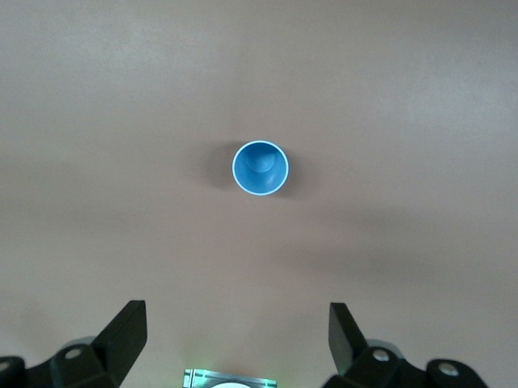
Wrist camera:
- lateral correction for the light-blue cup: 0.013 m to the right
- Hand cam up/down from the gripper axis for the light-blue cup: up
